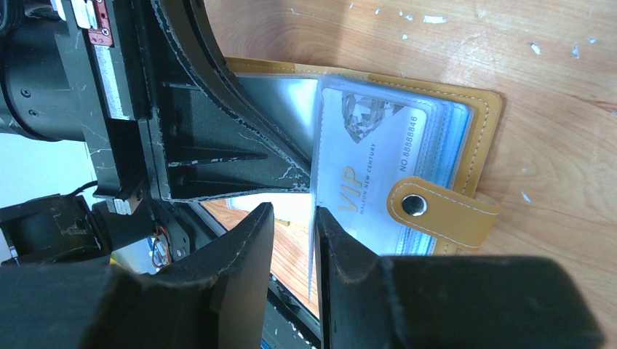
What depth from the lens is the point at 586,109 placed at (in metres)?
0.101

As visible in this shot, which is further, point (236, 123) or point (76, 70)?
point (236, 123)

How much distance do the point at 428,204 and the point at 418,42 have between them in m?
0.068

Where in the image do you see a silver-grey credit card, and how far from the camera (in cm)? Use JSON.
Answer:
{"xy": [367, 156], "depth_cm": 14.9}

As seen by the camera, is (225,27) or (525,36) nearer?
(525,36)

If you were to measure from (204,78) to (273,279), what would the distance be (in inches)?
7.78

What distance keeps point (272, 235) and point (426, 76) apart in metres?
0.100

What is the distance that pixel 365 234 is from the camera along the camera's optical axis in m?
0.163

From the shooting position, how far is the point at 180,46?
11.9 centimetres

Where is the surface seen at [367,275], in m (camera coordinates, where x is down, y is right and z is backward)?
(0.014, 0.008, -0.041)

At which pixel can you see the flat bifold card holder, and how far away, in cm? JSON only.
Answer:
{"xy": [482, 120], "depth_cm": 12.2}

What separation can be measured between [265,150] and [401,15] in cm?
8.8

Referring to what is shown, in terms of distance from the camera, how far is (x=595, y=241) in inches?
4.29

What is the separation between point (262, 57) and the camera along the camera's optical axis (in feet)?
0.653

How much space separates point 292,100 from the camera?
0.560 feet

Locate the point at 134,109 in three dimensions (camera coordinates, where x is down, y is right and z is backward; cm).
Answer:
(-2.5, -6.8, -12.3)

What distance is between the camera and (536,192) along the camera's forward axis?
11.7 cm

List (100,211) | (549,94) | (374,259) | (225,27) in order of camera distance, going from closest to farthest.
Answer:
(374,259) < (549,94) < (225,27) < (100,211)

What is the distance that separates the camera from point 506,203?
0.410 feet

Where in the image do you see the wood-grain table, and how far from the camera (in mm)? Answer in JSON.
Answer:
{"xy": [568, 65], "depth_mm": 101}
